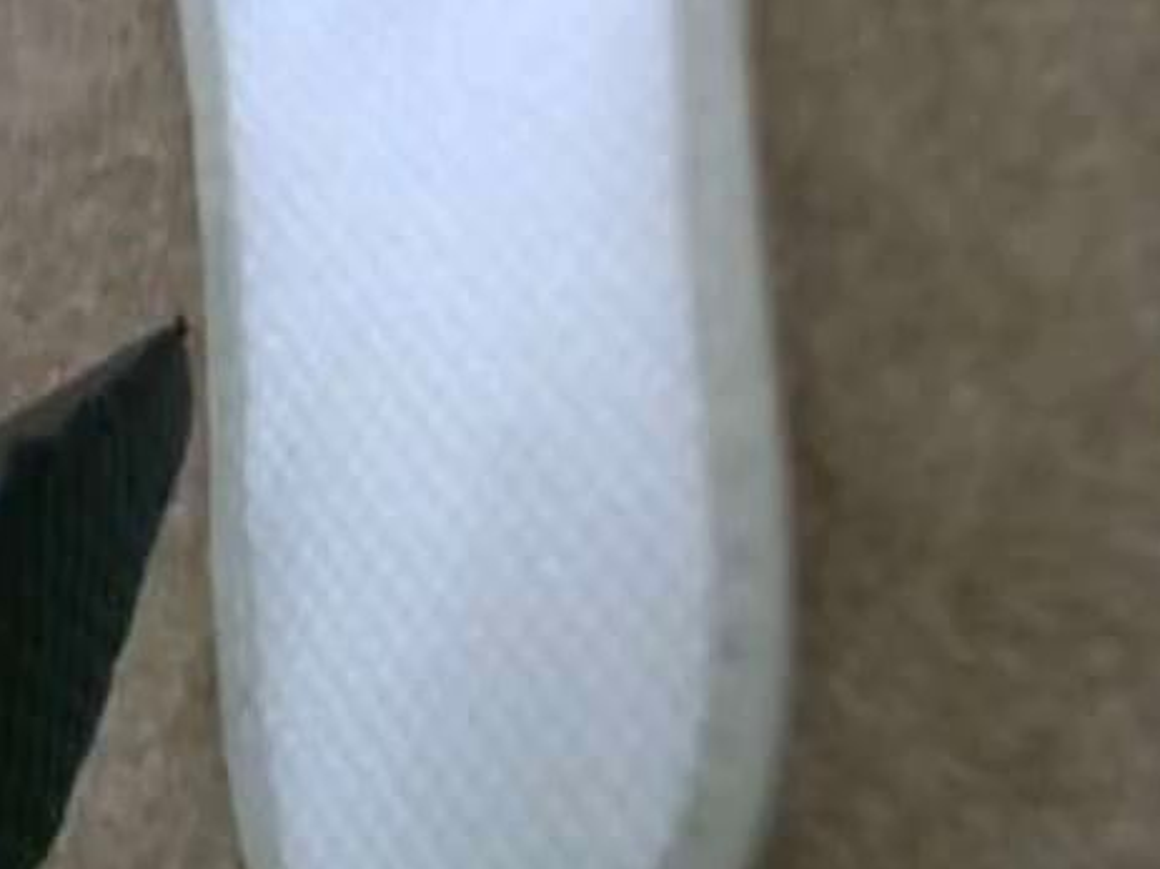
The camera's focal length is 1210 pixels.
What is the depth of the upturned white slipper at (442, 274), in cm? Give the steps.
Real span: about 8.2 cm
Edge pixels: (204, 294), (766, 249)
Span in pixels = sqrt((766 - 204)^2 + (294 - 249)^2) = 564 px
Distance from the camera = focal length * real span / span in pixels = 1210 * 8.2 / 564 = 17.6 cm
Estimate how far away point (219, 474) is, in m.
0.173
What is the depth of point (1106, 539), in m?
0.156
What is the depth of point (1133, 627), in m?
0.152
